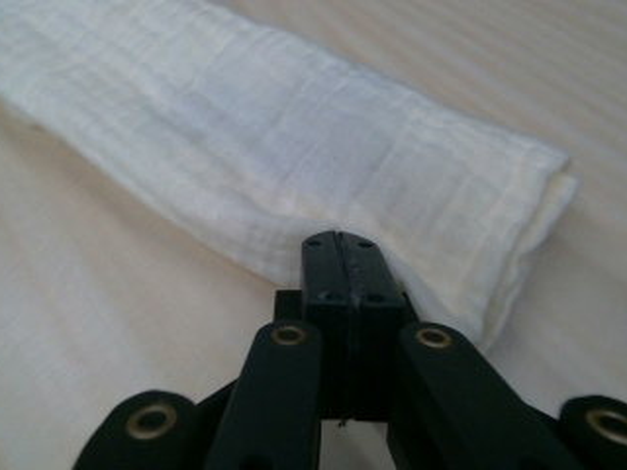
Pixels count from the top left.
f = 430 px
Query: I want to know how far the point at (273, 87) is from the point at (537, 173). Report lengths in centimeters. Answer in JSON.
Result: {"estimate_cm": 8.1}
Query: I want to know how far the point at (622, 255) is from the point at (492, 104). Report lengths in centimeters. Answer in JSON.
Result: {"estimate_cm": 6.0}
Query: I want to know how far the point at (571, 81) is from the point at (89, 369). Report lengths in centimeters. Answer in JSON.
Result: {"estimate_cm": 17.5}
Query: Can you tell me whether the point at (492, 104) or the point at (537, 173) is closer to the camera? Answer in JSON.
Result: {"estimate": "point at (537, 173)"}
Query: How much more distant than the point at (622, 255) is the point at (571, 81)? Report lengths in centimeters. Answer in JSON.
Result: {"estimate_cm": 2.8}
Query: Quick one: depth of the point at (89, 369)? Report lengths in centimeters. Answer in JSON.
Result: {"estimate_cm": 10.7}
